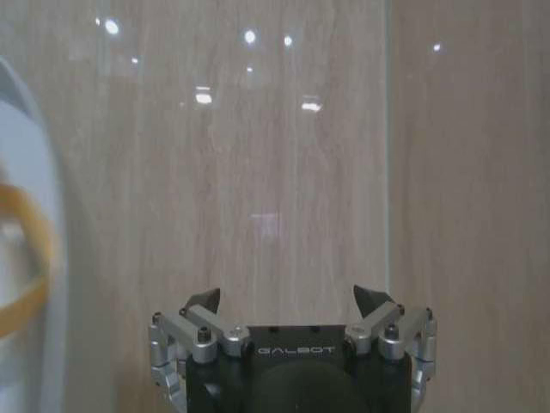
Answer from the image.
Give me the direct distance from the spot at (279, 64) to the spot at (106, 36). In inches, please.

13.1

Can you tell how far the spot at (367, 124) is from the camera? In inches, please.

21.9

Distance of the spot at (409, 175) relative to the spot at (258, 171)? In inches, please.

10.6

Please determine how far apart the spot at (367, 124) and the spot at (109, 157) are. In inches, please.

19.4

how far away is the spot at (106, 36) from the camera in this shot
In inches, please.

20.7

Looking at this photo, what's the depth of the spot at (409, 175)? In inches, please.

19.0

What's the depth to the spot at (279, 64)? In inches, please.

21.7

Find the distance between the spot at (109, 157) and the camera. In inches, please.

20.1

